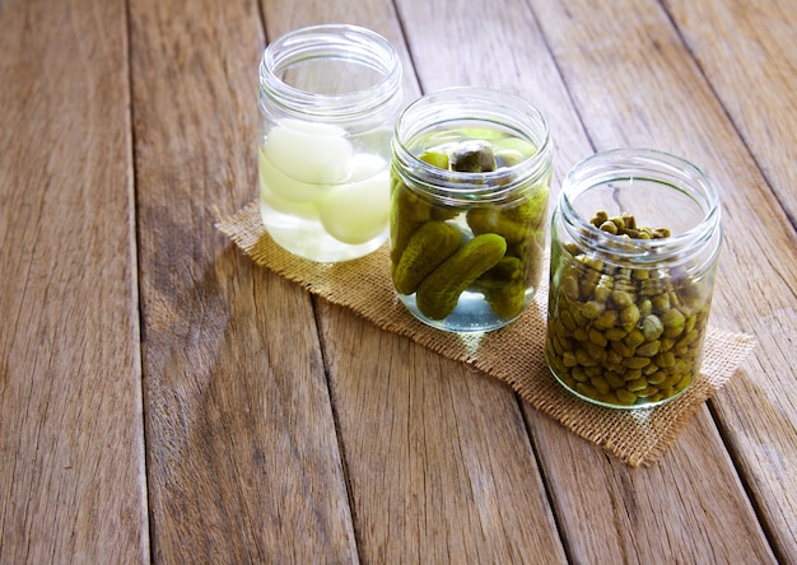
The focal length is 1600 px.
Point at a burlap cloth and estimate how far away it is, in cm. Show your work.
Pixel: (499, 348)
Endpoints: (217, 225), (686, 420)
Apparent size = √((686 − 217)² + (420 − 225)²) = 508 px
Real size ≈ 23.7 cm
Distance from the camera = focal length × real size ÷ apparent size = 1600 × 23.7 ÷ 508 = 74.6 cm
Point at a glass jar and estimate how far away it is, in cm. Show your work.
Pixel: (632, 276)
Endpoints: (616, 406), (644, 149)
Apparent size = √((644 − 616)² + (406 − 149)²) = 259 px
Real size ≈ 11.2 cm
Distance from the camera = focal length × real size ÷ apparent size = 1600 × 11.2 ÷ 259 = 69.2 cm
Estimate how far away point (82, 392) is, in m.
0.730
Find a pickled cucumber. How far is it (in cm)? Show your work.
Pixel: (458, 275)
Endpoints: (420, 311), (499, 236)
Apparent size = √((499 − 420)² + (311 − 236)²) = 109 px
Real size ≈ 4.9 cm
Distance from the camera = focal length × real size ÷ apparent size = 1600 × 4.9 ÷ 109 = 71.9 cm
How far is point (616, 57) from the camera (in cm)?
91.1
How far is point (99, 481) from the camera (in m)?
0.693
